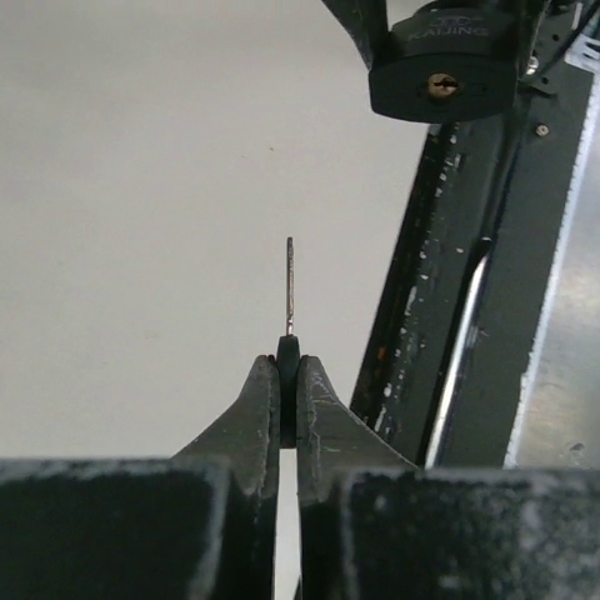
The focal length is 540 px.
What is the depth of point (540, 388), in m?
0.455
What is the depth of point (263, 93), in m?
0.406
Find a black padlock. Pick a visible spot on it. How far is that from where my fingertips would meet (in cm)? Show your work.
Where the fingertips would meet: pixel (290, 365), depth ≈ 14.9 cm
Black padlock: pixel (444, 74), depth ≈ 20.6 cm
Ahead = object depth − fingertip depth = 20.6 − 14.9 = 5.7 cm
Right of the fingertips ≈ 5.8 cm
Down from the fingertips ≈ -10.5 cm
Distance = √(ahead² + right² + down²) = √(5.7² + 5.8² + (-10.5)²) = 13.3 cm
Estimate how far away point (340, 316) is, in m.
0.418
